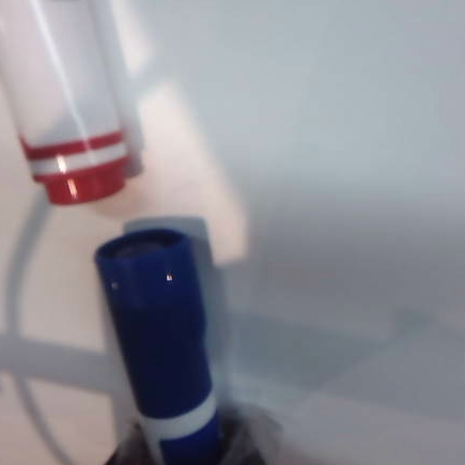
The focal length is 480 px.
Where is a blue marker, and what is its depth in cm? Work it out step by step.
Location: (145, 267)
Endpoints: (128, 374), (204, 353)
Apparent span = sqrt((204 - 128)**2 + (374 - 353)**2) = 79 px
Real span ~ 1.4 cm
Depth = focal length * real span / apparent span = 480 * 1.4 / 79 = 8.5 cm
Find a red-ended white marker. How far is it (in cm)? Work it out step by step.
Location: (51, 64)
Endpoints: (9, 97), (107, 70)
Apparent span = sqrt((107 - 9)**2 + (97 - 70)**2) = 102 px
Real span ~ 1.5 cm
Depth = focal length * real span / apparent span = 480 * 1.5 / 102 = 7.1 cm
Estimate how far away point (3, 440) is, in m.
0.12
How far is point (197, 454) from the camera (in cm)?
8.8
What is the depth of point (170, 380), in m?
0.08
